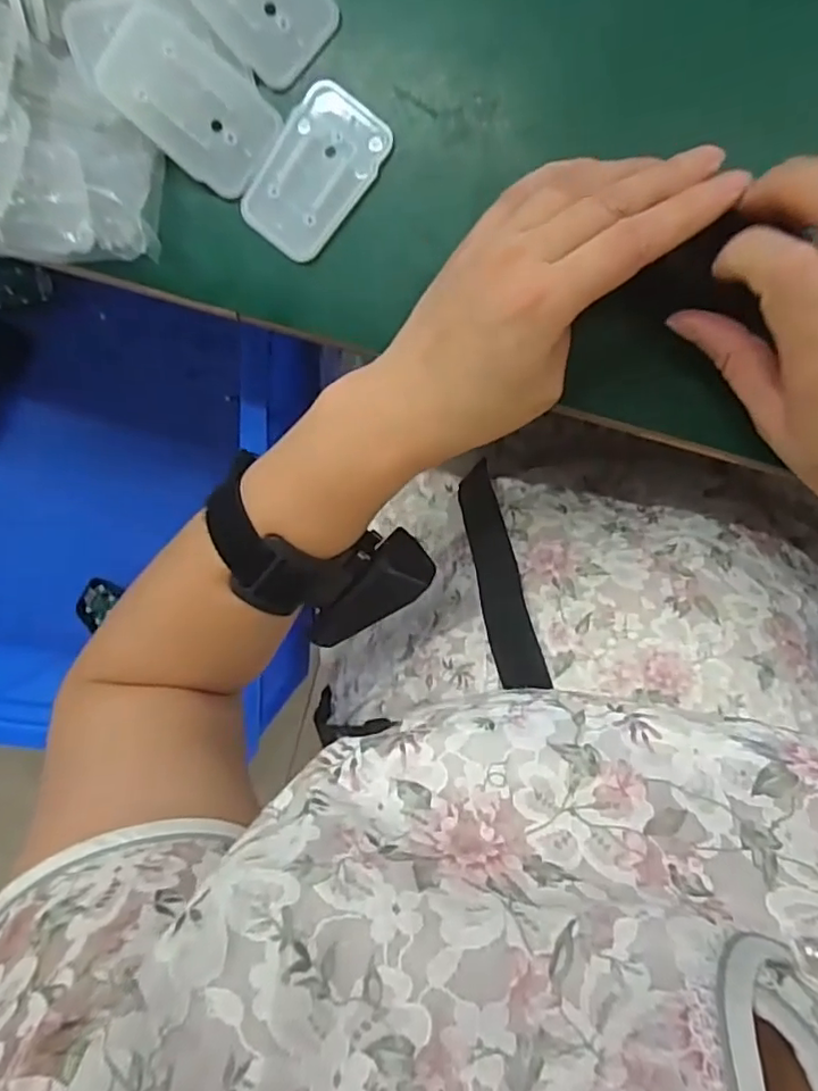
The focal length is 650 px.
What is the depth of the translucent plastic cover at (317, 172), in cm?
28.8
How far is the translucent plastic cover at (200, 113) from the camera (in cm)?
27.4
